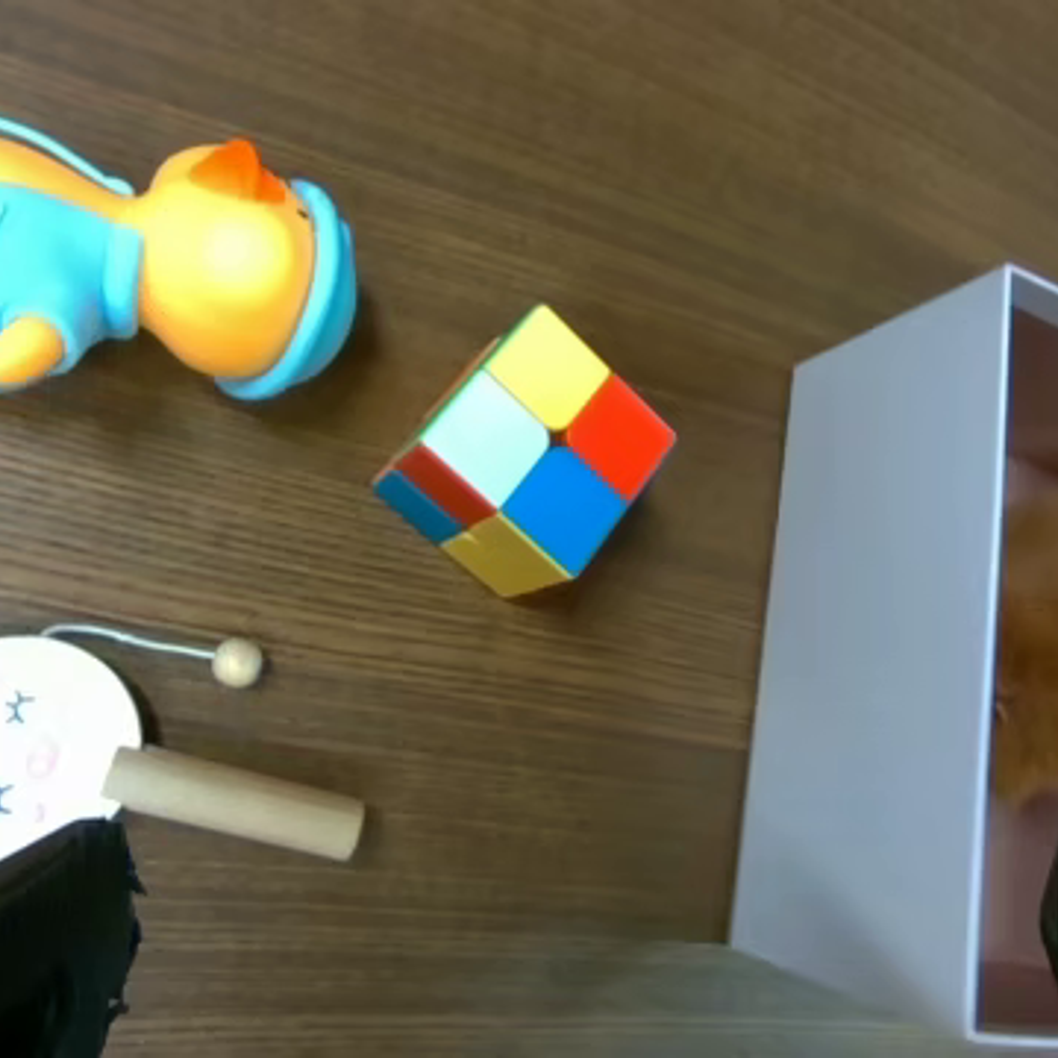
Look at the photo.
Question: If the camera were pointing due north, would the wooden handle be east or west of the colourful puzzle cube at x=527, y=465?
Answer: west

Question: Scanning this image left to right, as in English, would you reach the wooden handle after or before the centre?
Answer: before

